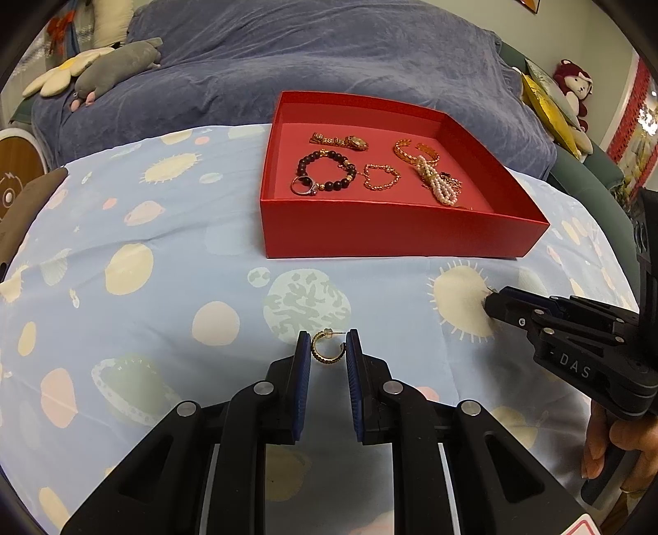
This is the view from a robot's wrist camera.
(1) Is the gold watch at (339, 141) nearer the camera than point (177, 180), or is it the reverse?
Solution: point (177, 180)
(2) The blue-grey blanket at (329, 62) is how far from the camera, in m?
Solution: about 0.618 m
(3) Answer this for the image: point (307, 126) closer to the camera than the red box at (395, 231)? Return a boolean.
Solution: false
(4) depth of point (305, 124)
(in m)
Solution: about 0.297 m
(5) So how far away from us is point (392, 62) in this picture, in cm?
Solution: about 73.9 cm
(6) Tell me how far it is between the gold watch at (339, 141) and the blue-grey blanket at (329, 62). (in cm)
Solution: about 64.7 cm
